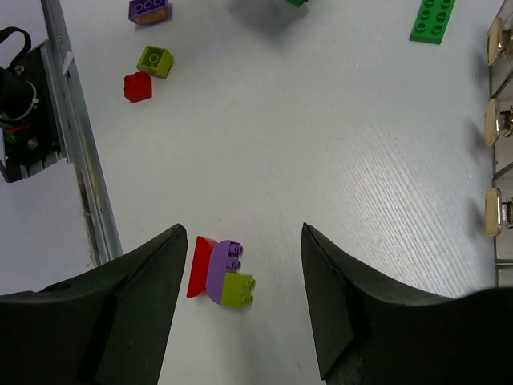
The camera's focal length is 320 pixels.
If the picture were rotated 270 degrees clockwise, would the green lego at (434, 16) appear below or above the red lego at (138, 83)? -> Above
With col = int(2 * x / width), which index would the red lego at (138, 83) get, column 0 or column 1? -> Column 0
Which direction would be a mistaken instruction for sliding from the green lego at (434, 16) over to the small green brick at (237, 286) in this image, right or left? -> Right
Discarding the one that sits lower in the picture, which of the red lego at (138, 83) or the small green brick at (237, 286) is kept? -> The red lego
